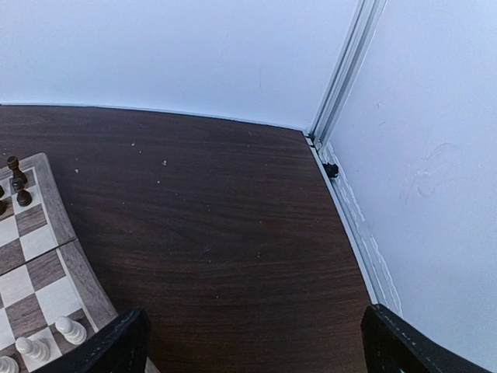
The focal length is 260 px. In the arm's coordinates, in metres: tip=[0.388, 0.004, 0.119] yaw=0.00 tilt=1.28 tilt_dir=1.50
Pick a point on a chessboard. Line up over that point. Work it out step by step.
Chessboard: pixel (49, 283)
Going straight down, the gripper lands at: (225, 369)
Offset right in the picture ~ -0.141 m
Offset up in the picture ~ 0.030 m
Picture right, in the arm's axes = (cos(yaw), sin(yaw)) = (cos(0.00), sin(0.00)) = (1.000, 0.000)
Picture up, in the arm's axes = (-sin(yaw), cos(yaw)) = (0.000, 1.000)
Move = offset right * picture right + offset up * picture up = -0.141 * (1.000, 0.000) + 0.030 * (0.000, 1.000) = (-0.141, 0.030) m
Goal = tip + move = (0.388, 0.004) + (-0.141, 0.030) = (0.247, 0.034) m
Length of the move = sqrt((-0.141)**2 + 0.030**2) = 0.144 m
Lined up to begin with (within 0.02 m)? 0.144 >= 0.02, so no
